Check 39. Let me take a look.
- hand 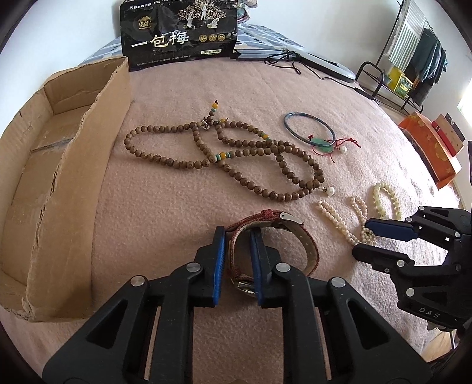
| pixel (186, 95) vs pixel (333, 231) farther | Pixel (186, 95). |
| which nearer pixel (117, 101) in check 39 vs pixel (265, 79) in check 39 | Pixel (117, 101) in check 39. |
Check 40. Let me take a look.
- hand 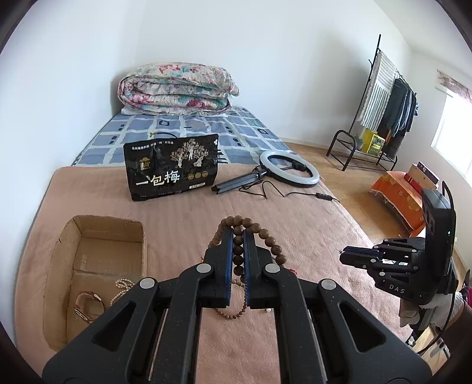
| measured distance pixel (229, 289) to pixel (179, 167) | 39.6 cm. |
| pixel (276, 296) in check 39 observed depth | 6.4 cm. |
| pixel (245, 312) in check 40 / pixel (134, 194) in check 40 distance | 35.4 cm. |
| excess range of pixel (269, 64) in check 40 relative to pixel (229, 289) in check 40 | 129.8 cm. |
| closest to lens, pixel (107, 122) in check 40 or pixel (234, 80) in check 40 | Pixel (107, 122) in check 40. |
